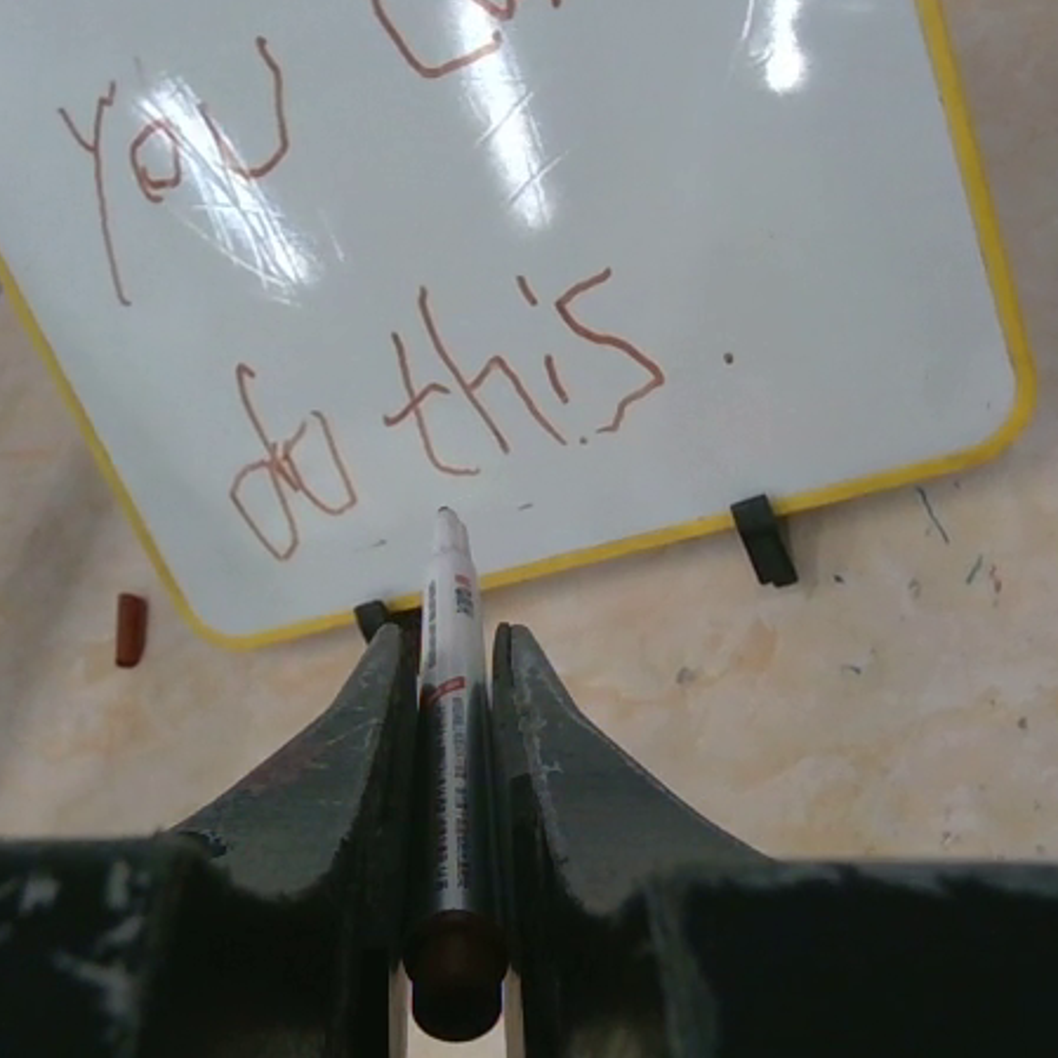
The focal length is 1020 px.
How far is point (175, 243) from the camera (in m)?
0.38
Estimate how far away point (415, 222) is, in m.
0.35
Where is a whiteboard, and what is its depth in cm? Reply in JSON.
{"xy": [486, 225], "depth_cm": 34.4}
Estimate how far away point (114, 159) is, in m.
0.37
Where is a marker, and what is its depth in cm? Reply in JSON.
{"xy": [458, 955], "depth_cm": 9.2}
